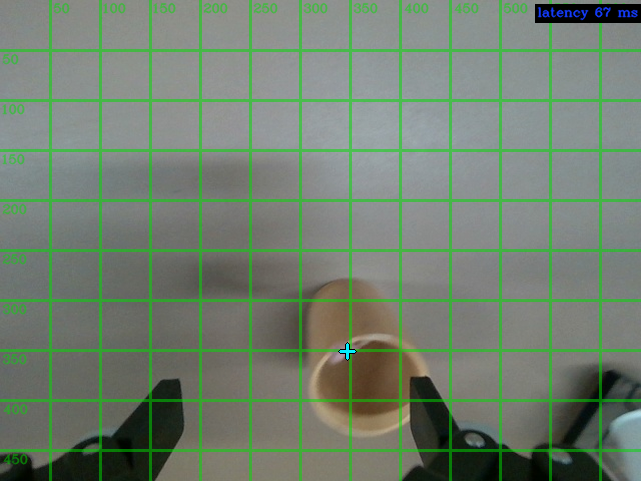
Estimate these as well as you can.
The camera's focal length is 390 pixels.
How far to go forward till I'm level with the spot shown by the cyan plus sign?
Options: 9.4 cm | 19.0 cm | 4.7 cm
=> 9.4 cm
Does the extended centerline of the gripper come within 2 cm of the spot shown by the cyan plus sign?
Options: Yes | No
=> No
